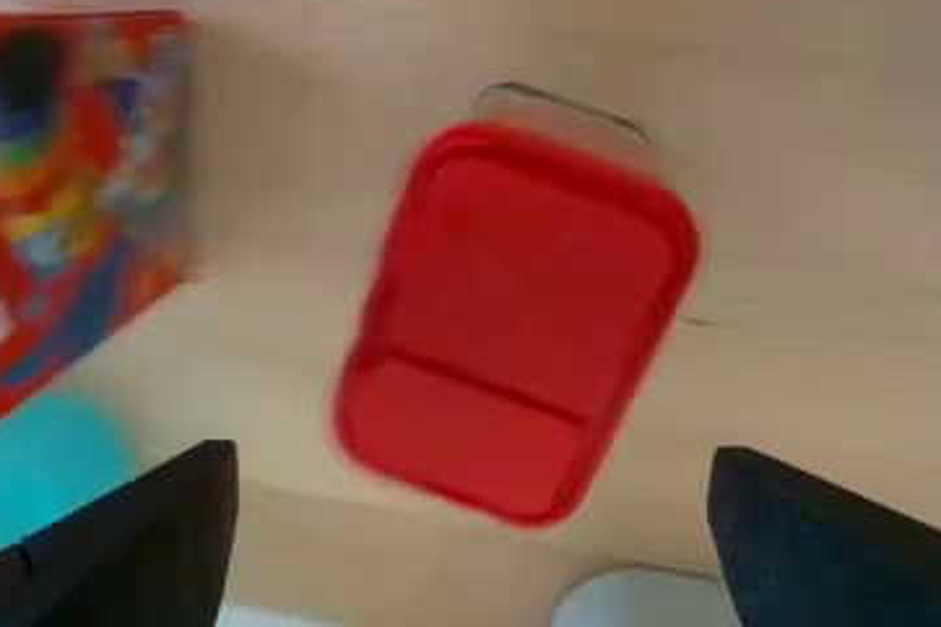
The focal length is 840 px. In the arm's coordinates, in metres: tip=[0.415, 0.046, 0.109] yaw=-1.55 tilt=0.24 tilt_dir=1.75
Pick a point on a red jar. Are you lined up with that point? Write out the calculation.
Red jar: at (521, 323)
Where the gripper would land: (502, 373)
Error right in the picture ≈ 0.002 m
Error up in the picture ≈ 0.009 m
Picture right, in the arm's axes = (cos(yaw), sin(yaw)) = (cos(-1.55), sin(-1.55)) = (0.021, -1.000)
Picture up, in the arm's axes = (-sin(yaw), cos(yaw)) = (1.000, 0.021)
Move = error right × picture right + error up × picture up = 0.002 × (0.021, -1.000) + 0.009 × (1.000, 0.021) = (0.009, -0.002) m
Target = tip + move = (0.415, 0.046) + (0.009, -0.002) = (0.424, 0.044) m
Length of the move = √(0.009² + (-0.002)²) = 0.009 m
Lined up (within 0.02 m)? 0.009 < 0.02, so yes
